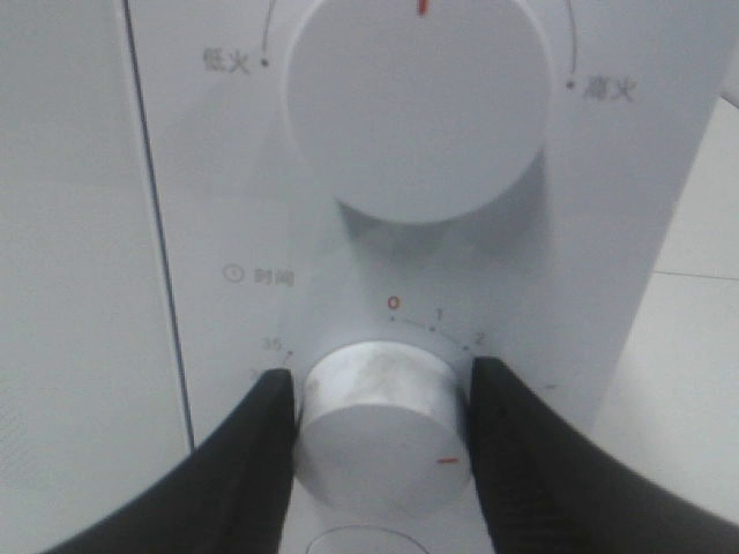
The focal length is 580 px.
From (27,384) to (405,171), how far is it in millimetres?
111

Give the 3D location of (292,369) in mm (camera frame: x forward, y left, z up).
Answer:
(127, 17, -25)

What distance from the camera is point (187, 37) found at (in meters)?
0.092

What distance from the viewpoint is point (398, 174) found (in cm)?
8.3

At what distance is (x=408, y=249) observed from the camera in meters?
0.108

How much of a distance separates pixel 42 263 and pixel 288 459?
6.4 centimetres

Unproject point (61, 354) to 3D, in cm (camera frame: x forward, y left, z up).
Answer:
(13.2, 7.0, -2.2)

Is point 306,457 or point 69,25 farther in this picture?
point 306,457

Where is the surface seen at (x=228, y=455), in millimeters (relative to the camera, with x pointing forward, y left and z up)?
(84, 20, -29)

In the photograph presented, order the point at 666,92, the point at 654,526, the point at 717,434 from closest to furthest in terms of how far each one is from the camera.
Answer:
the point at 654,526 < the point at 666,92 < the point at 717,434

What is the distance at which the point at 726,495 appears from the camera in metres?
0.253

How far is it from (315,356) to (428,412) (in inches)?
1.14

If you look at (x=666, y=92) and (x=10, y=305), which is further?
(x=10, y=305)

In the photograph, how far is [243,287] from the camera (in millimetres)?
117

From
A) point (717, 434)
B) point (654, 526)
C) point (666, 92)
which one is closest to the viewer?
point (654, 526)

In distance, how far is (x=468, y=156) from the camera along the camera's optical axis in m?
0.080

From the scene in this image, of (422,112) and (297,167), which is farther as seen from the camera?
(297,167)

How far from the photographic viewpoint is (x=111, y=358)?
13.1 cm

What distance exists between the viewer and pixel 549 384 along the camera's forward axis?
4.83 inches

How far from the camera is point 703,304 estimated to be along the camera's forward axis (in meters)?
0.383

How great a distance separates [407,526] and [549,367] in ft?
0.207

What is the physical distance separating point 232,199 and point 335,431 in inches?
1.89

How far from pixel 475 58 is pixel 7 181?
90 mm
